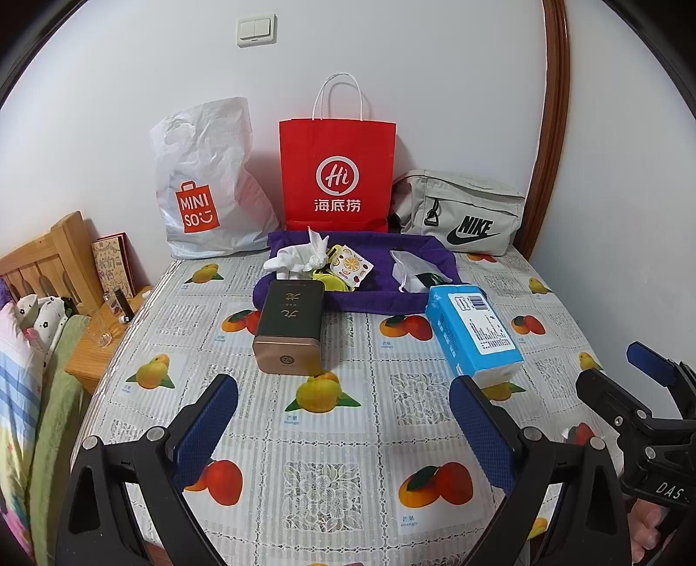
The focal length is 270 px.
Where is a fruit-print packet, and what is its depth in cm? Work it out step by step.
Position in the image: (348, 266)
Opposite edges: (335, 255), (364, 277)
Apparent size = √((364 − 335)² + (277 − 255)²) = 36 px
Physical size ≈ 6.3 cm
Depth = focal length × physical size ÷ apparent size = 270 × 6.3 ÷ 36 = 47.2 cm
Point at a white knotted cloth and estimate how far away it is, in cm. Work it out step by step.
Position in the image: (300, 257)
Opposite edges: (289, 245), (312, 271)
Apparent size = √((312 − 289)² + (271 − 245)²) = 35 px
Physical size ≈ 5.9 cm
Depth = focal length × physical size ÷ apparent size = 270 × 5.9 ÷ 35 = 45.5 cm
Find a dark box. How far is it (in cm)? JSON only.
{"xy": [289, 327], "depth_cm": 31.0}
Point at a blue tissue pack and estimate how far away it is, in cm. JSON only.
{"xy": [472, 333], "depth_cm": 31.8}
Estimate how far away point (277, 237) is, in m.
0.522
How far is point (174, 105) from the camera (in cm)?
42.4
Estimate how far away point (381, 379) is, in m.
0.332
